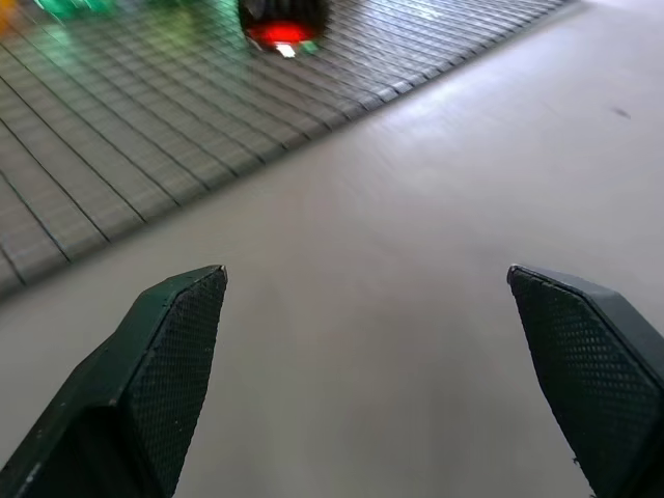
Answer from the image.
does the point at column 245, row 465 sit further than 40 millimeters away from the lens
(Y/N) Y
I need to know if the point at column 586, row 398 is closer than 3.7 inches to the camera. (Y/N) Y
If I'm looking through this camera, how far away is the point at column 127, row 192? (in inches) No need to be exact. 6 inches from the camera.
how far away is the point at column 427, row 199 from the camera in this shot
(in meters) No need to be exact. 0.15 meters from the camera.
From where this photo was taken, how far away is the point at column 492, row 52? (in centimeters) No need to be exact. Approximately 25 centimeters.
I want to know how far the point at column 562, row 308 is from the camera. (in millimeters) Roughly 78 millimeters from the viewpoint.
